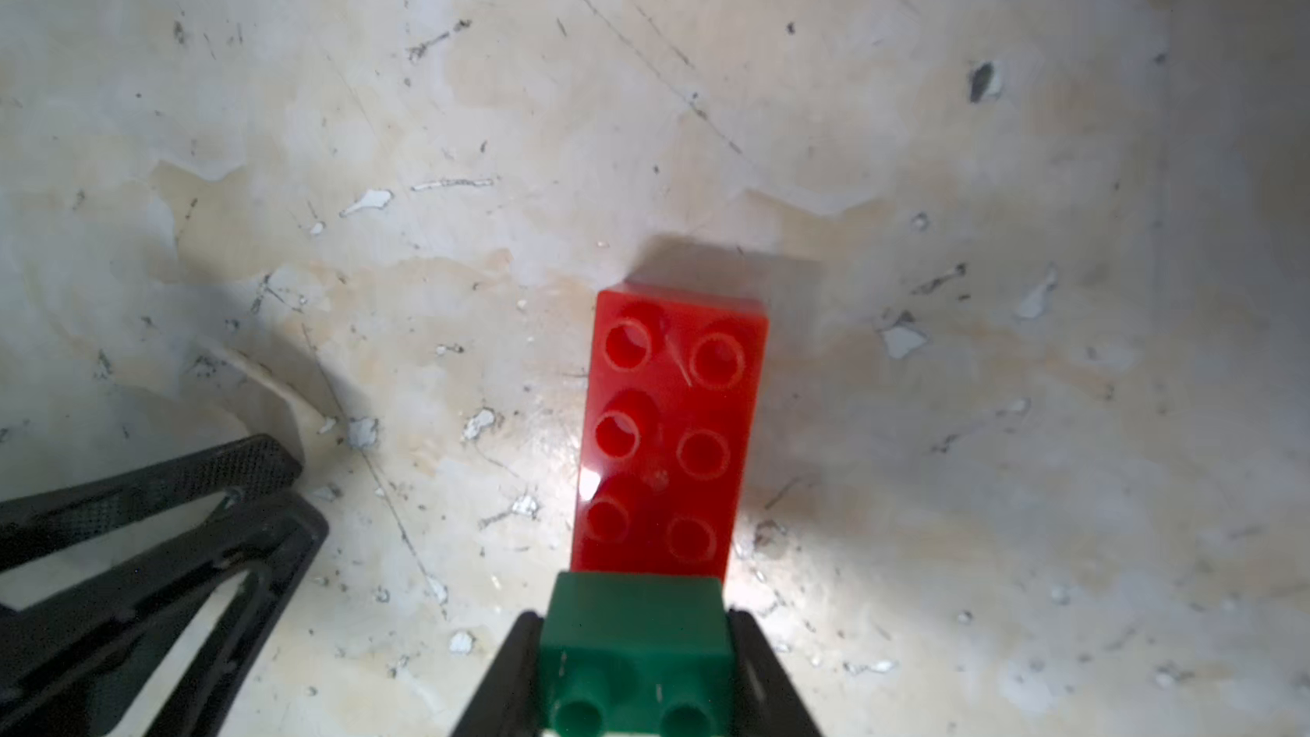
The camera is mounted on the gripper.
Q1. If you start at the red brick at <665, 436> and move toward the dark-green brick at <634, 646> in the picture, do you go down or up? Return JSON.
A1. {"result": "down"}

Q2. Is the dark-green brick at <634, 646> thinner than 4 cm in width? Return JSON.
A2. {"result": true}

